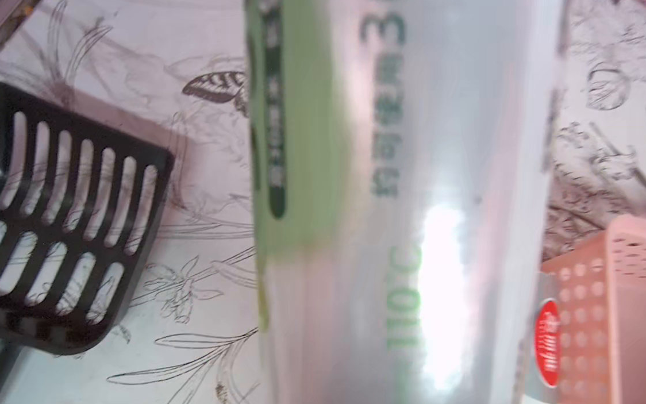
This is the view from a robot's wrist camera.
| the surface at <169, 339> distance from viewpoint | 244 mm. |
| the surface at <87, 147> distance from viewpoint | 269 mm. |
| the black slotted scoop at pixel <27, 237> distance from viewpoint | 256 mm. |
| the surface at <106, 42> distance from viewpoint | 305 mm. |
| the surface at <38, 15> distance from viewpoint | 305 mm. |
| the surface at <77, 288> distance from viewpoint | 249 mm. |
